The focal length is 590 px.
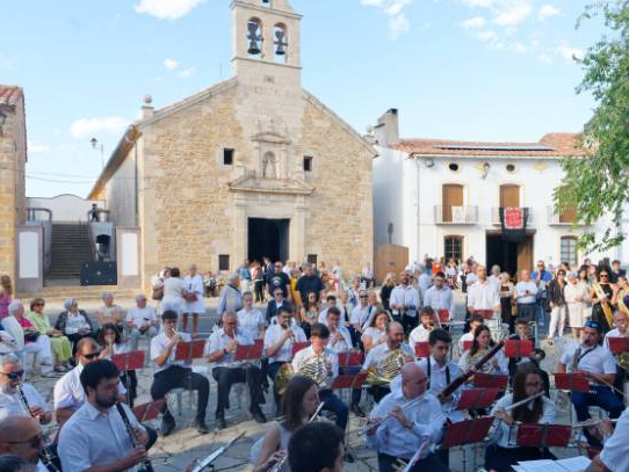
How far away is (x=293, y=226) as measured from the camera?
2354 centimetres

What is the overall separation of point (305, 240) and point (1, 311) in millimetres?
14226

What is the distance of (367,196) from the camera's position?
24977 millimetres

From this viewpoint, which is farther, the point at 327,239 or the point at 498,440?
the point at 327,239

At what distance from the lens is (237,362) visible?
24.3 ft

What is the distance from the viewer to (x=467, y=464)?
5764 mm

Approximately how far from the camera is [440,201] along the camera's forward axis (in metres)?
27.4

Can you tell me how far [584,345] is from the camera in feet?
21.4

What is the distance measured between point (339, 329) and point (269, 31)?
17.6 m

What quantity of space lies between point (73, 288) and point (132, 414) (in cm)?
1718

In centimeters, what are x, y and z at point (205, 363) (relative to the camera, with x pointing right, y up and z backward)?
(-179, -212, -974)

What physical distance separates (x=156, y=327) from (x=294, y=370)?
4843 millimetres

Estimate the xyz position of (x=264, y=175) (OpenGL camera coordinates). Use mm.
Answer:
(-1952, 2352, -23257)

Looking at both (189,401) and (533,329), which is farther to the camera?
(533,329)

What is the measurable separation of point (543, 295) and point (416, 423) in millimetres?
10773

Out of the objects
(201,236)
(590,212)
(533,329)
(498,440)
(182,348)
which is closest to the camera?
(498,440)

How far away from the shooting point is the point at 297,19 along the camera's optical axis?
923 inches

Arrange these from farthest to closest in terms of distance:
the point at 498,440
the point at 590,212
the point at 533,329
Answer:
the point at 533,329
the point at 590,212
the point at 498,440

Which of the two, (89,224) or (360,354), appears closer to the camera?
(360,354)

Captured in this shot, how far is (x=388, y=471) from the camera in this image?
4367mm

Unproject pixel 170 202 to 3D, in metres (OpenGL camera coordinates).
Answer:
(-5.17, 1.19, -21.50)

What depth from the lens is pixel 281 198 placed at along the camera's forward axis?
23.3m

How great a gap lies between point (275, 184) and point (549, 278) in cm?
1172
